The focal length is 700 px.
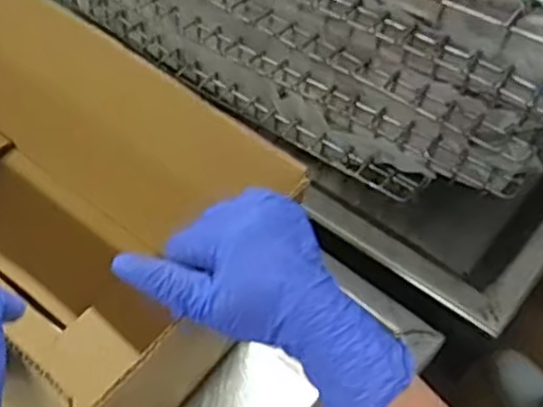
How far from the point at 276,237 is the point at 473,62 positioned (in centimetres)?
26.5

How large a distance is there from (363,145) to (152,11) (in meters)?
0.248

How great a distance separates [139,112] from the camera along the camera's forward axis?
1.690ft

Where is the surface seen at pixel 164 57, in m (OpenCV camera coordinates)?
(-0.113, -0.151, 0.729)

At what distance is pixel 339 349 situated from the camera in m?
0.370

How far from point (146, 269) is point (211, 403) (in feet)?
0.734

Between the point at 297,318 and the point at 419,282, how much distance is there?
10.95 inches

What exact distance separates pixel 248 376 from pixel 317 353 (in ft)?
0.671

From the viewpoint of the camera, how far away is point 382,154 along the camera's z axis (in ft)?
2.133

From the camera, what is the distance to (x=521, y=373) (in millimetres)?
1522

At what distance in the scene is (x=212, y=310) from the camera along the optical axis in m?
0.359

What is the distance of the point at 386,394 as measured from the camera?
36.9 cm

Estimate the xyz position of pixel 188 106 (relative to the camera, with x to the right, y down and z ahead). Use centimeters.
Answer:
(-5.9, -6.6, 48.4)

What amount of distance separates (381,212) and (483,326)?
145mm

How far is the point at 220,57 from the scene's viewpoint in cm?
69.4

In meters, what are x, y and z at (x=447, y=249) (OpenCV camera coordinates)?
(0.160, 0.044, 0.684)

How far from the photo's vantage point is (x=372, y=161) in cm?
65.9

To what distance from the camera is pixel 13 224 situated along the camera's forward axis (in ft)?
2.042
